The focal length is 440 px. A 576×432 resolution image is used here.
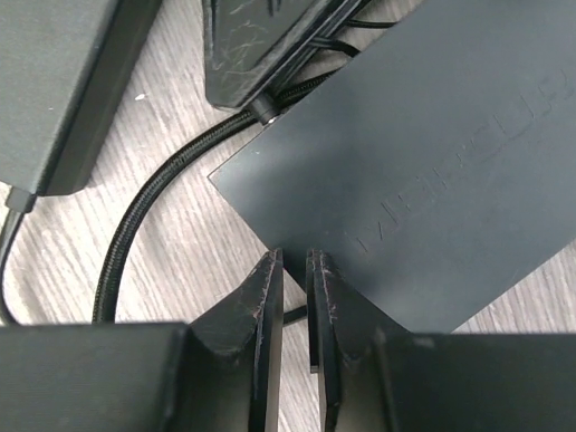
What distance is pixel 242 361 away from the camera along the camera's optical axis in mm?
61

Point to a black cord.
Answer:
(137,224)

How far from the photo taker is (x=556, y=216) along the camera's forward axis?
14.0 cm

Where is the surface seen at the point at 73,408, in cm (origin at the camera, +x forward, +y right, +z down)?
(3.1, -1.5, 1.4)

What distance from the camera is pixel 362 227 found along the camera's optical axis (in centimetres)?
14.0

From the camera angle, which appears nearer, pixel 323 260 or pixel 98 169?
pixel 323 260

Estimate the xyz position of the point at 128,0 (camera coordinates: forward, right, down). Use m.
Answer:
(0.131, -0.047, -0.064)

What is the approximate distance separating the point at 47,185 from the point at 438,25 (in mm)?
129

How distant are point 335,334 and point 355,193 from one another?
67 mm

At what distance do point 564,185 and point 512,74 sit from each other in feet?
0.133

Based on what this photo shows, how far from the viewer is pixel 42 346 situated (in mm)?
34

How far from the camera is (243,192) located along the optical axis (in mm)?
138

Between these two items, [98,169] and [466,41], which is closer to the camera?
[466,41]

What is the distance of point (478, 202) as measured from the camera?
0.456 ft

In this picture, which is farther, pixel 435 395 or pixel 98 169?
pixel 98 169

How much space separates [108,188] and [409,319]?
0.380ft

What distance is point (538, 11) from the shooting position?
5.11 inches

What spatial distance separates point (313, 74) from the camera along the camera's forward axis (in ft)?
0.517

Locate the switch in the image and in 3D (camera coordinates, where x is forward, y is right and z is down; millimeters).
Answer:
(450, 145), at (136, 51, -22)
